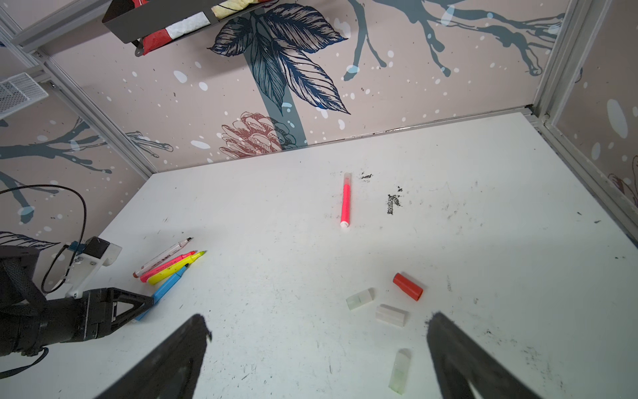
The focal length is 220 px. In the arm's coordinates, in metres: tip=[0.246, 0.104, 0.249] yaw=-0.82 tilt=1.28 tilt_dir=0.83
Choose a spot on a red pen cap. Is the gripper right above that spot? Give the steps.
Red pen cap: at (408, 286)
Spot straight below the gripper: (370, 398)
Gap right in the image ≈ 0.073 m
Gap up in the image ≈ 0.109 m
Image right, in the arm's axes = (cos(yaw), sin(yaw)) = (cos(-0.82), sin(-0.82)) = (0.682, -0.731)
Image up, in the arm's axes = (-sin(yaw), cos(yaw)) = (0.731, 0.682)
Move = gap right * image right + gap up * image up = 0.073 * (0.682, -0.731) + 0.109 * (0.731, 0.682) = (0.129, 0.021) m
Goal = tip + move = (0.246, 0.104) + (0.129, 0.021) = (0.375, 0.125) m
Length of the move = sqrt(0.129^2 + 0.021^2) = 0.131 m
Lined up (within 0.02 m)? 0.131 >= 0.02, so no
